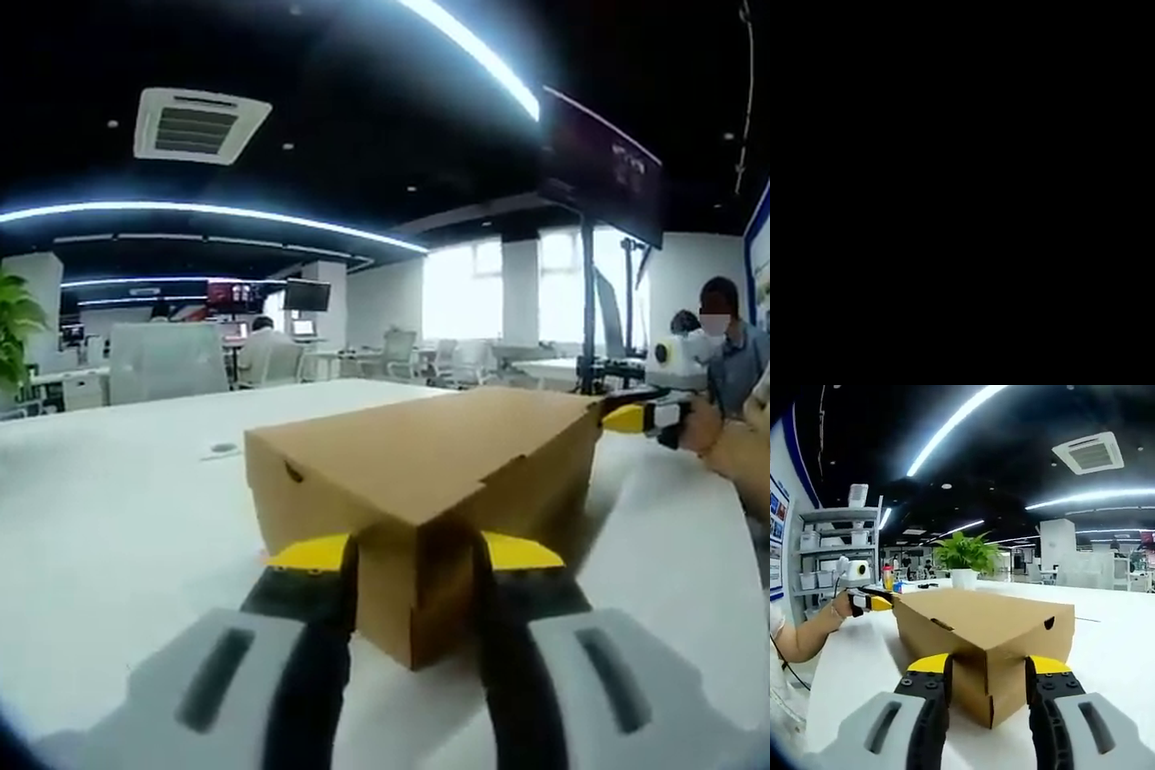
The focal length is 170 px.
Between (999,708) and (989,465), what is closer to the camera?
(999,708)

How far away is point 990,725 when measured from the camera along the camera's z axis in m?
0.097

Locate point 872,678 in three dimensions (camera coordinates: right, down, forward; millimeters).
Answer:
(-133, 140, 182)

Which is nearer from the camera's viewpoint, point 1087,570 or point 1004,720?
point 1004,720

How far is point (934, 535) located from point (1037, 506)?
11.088 feet

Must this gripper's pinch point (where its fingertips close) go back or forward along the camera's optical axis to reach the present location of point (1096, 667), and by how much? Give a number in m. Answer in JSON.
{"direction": "forward", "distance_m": 0.031}

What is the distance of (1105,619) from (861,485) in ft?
9.950

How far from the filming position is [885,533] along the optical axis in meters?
5.309

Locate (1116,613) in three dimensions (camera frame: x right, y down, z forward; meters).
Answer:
(0.446, 0.105, 0.333)

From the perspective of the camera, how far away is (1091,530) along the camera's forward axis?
4.054 m

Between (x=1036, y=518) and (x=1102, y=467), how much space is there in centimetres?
299.5

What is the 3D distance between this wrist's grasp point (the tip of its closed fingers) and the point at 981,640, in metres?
0.034

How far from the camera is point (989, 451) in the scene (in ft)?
6.702

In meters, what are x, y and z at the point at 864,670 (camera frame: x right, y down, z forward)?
(-0.156, 0.140, 0.200)

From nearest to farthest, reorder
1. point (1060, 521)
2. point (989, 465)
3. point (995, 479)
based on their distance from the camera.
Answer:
point (989, 465) → point (995, 479) → point (1060, 521)

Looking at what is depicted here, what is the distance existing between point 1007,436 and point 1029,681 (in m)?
2.575

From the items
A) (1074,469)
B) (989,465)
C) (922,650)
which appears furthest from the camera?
(989,465)

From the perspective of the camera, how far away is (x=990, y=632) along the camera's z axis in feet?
0.364

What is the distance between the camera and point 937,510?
4350 mm

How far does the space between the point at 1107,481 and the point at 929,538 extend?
520.8 centimetres

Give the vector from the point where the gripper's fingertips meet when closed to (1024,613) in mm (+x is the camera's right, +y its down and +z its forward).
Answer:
(31, -24, 23)

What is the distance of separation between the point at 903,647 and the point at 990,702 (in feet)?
0.797

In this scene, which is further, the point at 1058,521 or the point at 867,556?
the point at 1058,521

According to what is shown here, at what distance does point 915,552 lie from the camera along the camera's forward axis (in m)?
5.337

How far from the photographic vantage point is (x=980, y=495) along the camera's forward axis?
3.537 meters

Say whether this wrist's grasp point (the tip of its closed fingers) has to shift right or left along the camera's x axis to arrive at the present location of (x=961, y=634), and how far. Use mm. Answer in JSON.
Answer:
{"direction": "left", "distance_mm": 28}

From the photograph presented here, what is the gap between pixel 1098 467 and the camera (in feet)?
5.030
